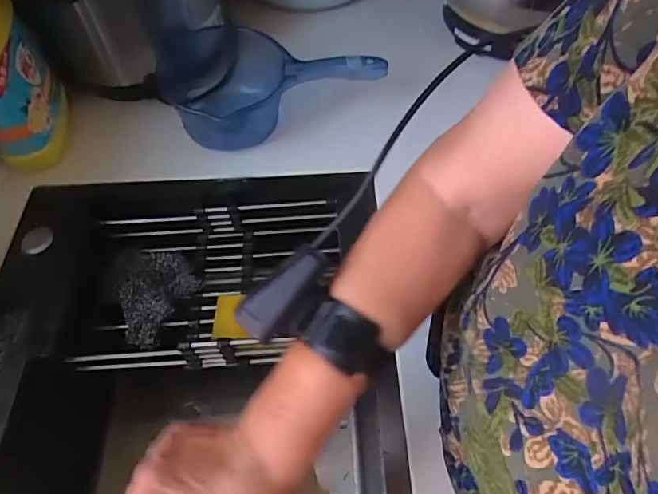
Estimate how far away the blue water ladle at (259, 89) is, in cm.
64.8
